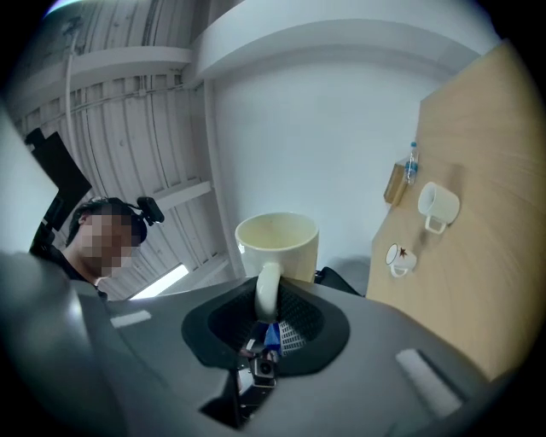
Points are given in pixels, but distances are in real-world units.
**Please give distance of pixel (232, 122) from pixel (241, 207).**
about 38.9 inches

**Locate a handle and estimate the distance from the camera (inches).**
(266, 290), 3.4 inches

